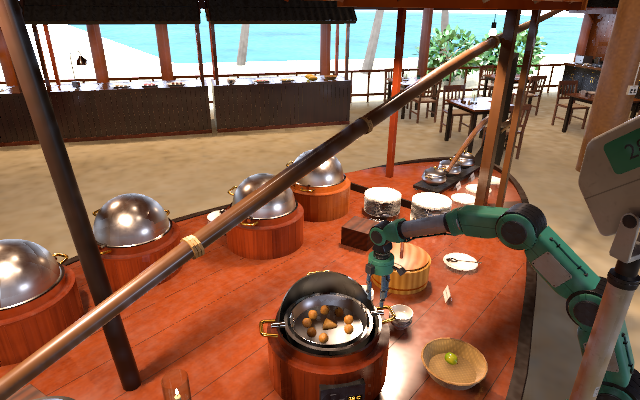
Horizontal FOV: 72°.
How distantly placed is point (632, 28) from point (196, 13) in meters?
6.433

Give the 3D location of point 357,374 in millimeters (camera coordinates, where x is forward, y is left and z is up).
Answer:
(1634, -139, -645)

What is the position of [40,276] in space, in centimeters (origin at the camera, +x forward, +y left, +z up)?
(195.2, 123.5, -33.8)

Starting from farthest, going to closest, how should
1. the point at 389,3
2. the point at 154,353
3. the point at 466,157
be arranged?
1. the point at 466,157
2. the point at 389,3
3. the point at 154,353

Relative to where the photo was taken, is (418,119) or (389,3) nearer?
(389,3)

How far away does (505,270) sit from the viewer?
262.4 centimetres

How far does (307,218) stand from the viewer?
3.180m

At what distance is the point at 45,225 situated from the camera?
4949mm

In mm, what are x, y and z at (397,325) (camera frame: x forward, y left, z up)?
(2107, -370, -599)

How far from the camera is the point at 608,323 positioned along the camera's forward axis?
98.2 cm

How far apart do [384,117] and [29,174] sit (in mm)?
6282

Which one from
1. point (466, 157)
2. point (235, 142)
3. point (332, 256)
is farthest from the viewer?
point (235, 142)

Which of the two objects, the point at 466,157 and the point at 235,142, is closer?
the point at 466,157

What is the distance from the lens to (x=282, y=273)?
257.4cm

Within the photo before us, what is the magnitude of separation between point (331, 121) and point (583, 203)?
16.234 feet

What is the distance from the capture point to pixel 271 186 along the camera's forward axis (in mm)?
1591

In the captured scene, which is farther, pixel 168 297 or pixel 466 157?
pixel 466 157

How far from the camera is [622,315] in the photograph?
38.07 inches

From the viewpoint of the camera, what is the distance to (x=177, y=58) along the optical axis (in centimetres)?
1957.9

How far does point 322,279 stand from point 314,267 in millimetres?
683

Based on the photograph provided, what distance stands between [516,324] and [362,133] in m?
1.226

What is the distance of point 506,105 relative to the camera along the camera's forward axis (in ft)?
13.862

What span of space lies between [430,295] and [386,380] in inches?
26.52
